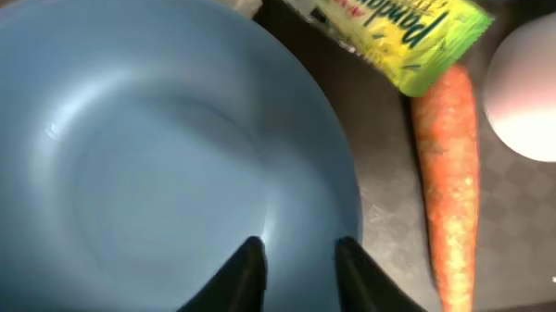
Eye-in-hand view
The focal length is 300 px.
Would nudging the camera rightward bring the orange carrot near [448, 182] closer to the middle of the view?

yes

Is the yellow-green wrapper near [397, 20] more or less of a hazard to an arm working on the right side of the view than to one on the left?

more

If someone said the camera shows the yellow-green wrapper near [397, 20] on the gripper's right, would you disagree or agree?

agree

